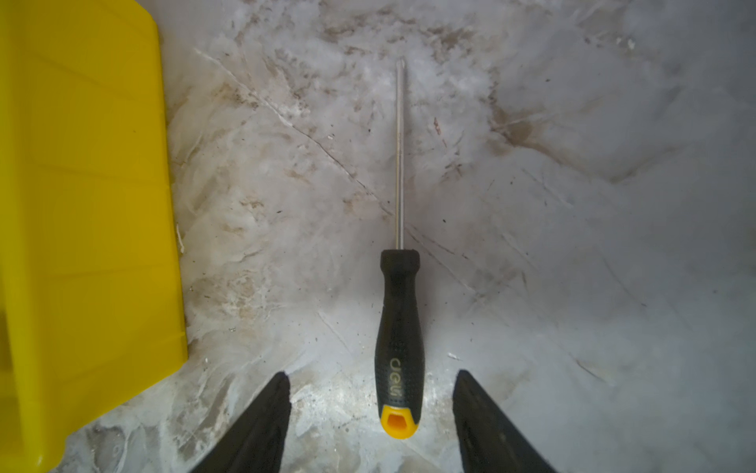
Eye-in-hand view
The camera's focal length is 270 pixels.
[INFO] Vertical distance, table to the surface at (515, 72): 0mm
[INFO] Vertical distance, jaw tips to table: 59mm
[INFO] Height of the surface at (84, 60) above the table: 48mm
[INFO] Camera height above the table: 151mm
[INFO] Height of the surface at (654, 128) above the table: 0mm
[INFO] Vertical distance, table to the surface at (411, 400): 24mm
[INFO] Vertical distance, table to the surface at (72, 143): 55mm
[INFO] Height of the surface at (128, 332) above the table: 36mm
